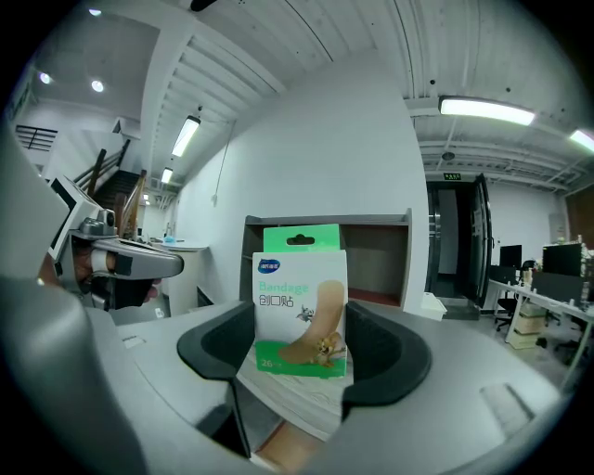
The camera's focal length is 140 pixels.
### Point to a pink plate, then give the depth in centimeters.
I can't find the pink plate in this picture.

### Roughly how far is the box at pixel (300, 301) from pixel (411, 267) in the actual scene, in centimeters? Use a full sentence.
The Euclidean distance from the box at pixel (300, 301) to pixel (411, 267) measures 57.1 centimetres.

